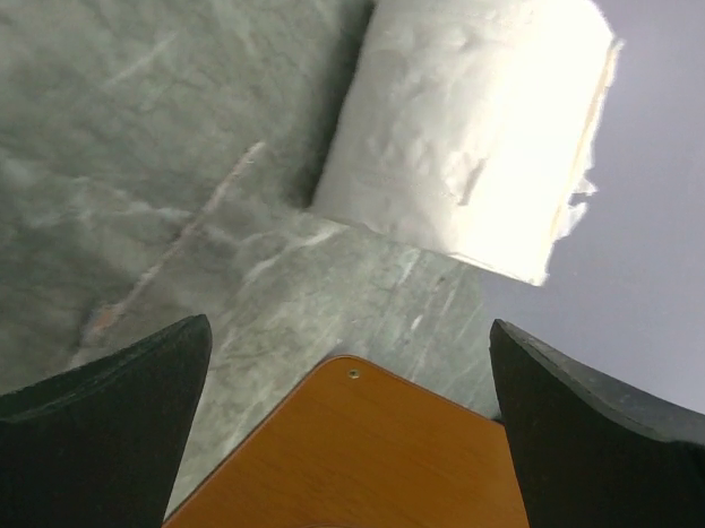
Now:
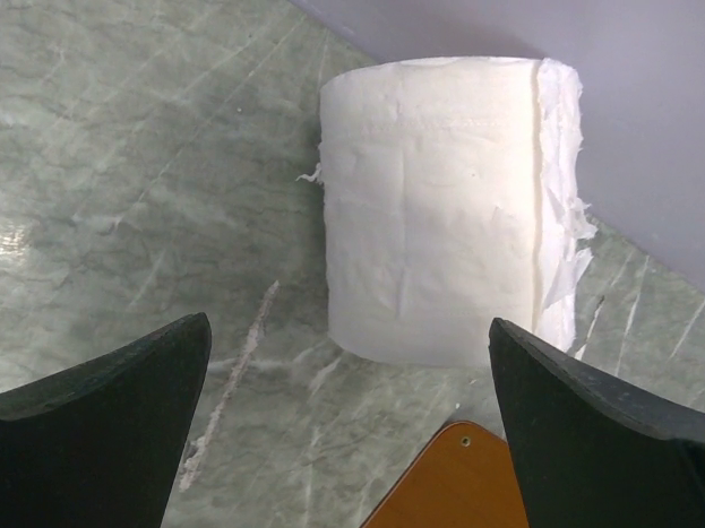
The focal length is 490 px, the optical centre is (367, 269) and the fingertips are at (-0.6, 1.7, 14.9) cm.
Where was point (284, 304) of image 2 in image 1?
[257, 172]
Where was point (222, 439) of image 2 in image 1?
[142, 312]
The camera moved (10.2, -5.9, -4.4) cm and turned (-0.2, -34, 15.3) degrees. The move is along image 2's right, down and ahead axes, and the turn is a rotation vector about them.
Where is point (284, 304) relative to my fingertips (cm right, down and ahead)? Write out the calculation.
In image 1: (257, 172)
Lens distortion: small
Corrected for the turn = (257, 172) rotated by (0.2, 34, -15.3) degrees = (531, 160)
Shift in x = 531 - 284 = 247 px
Pixels from centre = 531 - 367 = 164 px
Depth = (focal length * move right - pixels from centre * move ahead) / shift = (490 * 10.2 - 164 * (-4.4)) / 247 = (4998 - (-721.6)) / 247 = 5719.6 / 247 = 23.2 cm
Right of the camera = (x - centre x) * depth / focal length = (284 - 367) * 23.2 / 490 = -3.9 cm
Down from the camera = (y - centre y) * depth / focal length = (304 - 269) * 23.2 / 490 = 1.7 cm
Offset = (right, down, depth) - fingertips = (-3.9, 1.7, 23.2) - (-0.6, 1.7, 14.9) = (-3.3, 0.0, 8.3) cm
Would closing now pinch that exact spot? no
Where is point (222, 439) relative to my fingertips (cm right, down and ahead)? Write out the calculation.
In image 1: (142, 312)
Lens distortion: small
Corrected for the turn = (142, 312) rotated by (0.2, 34, -15.3) degrees = (462, 323)
Shift in x = 462 - 222 = 240 px
Pixels from centre = 462 - 367 = 95 px
Depth = (focal length * move right - pixels from centre * move ahead) / shift = (490 * 10.2 - 95 * (-4.4)) / 240 = (4998 - (-418)) / 240 = 5416 / 240 = 22.6 cm
Right of the camera = (x - centre x) * depth / focal length = (222 - 367) * 22.6 / 490 = -6.7 cm
Down from the camera = (y - centre y) * depth / focal length = (439 - 269) * 22.6 / 490 = 7.8 cm
Offset = (right, down, depth) - fingertips = (-6.7, 7.8, 22.6) - (-0.6, 1.7, 14.9) = (-6.1, 6.1, 7.7) cm
Would closing now pinch that exact spot? no
